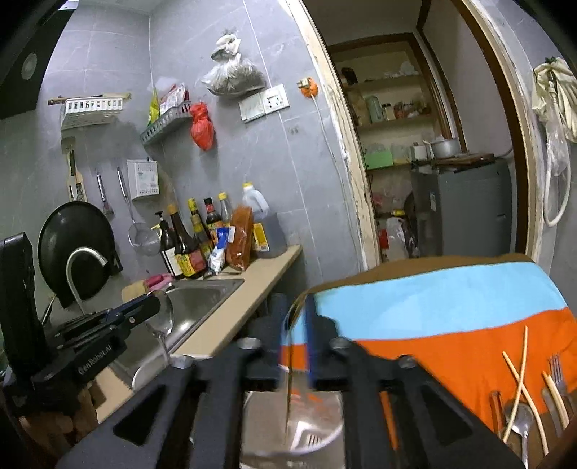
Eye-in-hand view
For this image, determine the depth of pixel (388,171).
It's 170.6 cm away.
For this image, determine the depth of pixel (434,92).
It's 120.6 cm away.
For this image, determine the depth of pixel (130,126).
It's 66.3 cm away.
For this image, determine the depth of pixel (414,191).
It's 127.1 cm away.
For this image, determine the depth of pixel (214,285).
It's 62.3 cm away.
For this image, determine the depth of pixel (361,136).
It's 171.9 cm away.
